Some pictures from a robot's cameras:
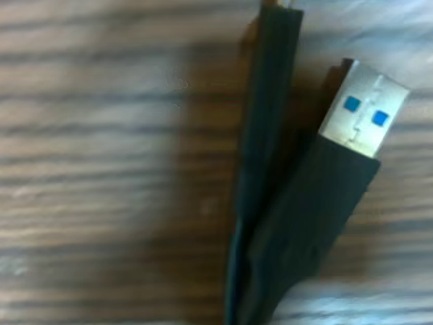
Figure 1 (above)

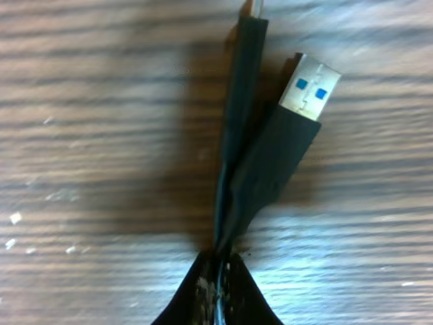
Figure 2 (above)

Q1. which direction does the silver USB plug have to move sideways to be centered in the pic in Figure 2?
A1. left

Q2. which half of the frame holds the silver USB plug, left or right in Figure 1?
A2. right

